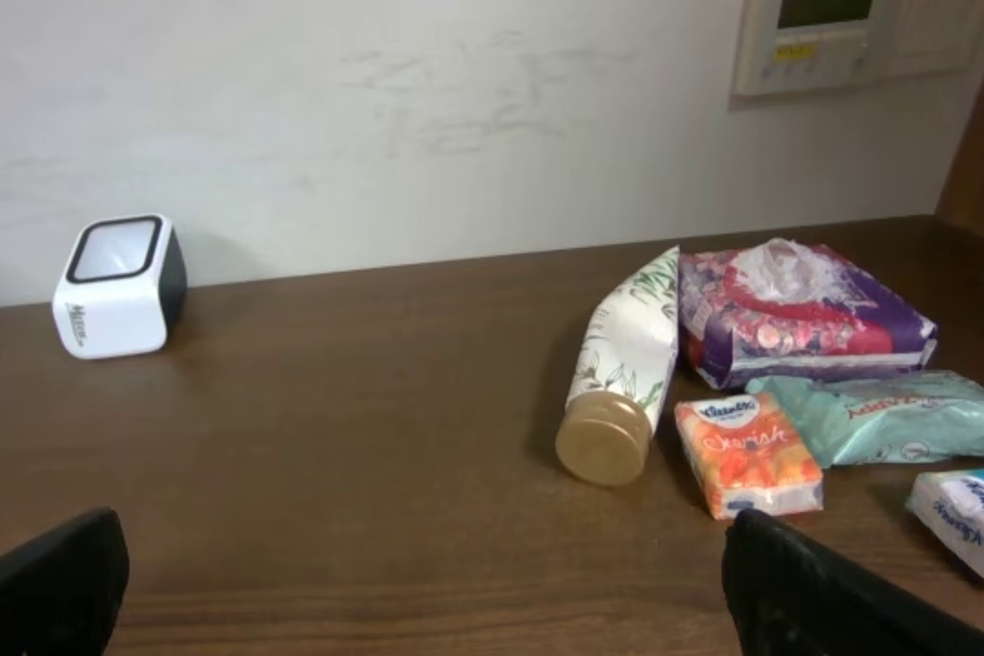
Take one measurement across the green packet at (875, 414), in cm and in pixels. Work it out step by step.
Actual size ~ 4.6 cm
Endpoints: (875, 379), (877, 461)
Size in pixels = sqrt((877 - 875)**2 + (461 - 379)**2) = 82 px
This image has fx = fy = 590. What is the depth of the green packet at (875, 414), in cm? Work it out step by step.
Distance from the camera = focal length * actual size / size in pixels = 590 * 4.6 / 82 = 33.1 cm
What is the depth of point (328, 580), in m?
0.295
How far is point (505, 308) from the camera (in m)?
0.525
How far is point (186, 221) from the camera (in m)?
0.603
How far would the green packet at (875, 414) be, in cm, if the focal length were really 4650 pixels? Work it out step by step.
Distance from the camera = focal length * actual size / size in pixels = 4650 * 4.6 / 82 = 260.9 cm
